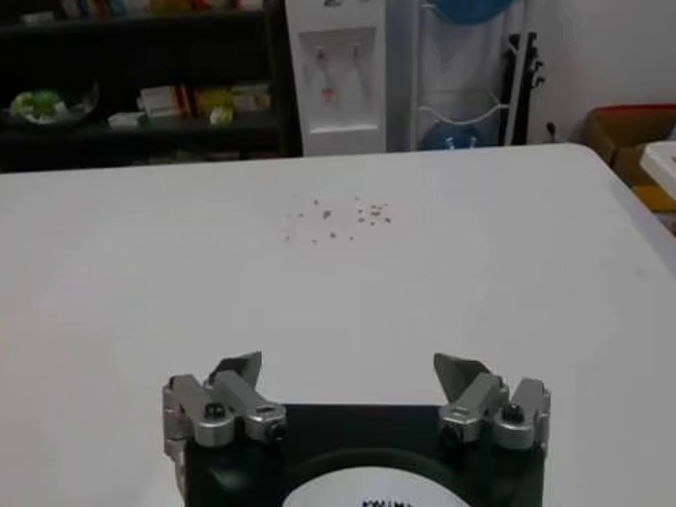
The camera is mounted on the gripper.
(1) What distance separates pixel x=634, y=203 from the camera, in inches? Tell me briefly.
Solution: The z-distance from the camera to pixel x=634, y=203 is 19.2 in.
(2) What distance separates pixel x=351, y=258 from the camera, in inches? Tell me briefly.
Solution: The z-distance from the camera to pixel x=351, y=258 is 17.8 in.
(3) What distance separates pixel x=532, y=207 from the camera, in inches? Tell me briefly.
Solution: The z-distance from the camera to pixel x=532, y=207 is 19.7 in.
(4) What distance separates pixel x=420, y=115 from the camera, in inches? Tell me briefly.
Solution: The z-distance from the camera to pixel x=420, y=115 is 69.1 in.
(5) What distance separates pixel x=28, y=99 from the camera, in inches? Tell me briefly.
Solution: The z-distance from the camera to pixel x=28, y=99 is 67.1 in.
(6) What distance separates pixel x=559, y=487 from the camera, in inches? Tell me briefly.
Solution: The z-distance from the camera to pixel x=559, y=487 is 10.4 in.
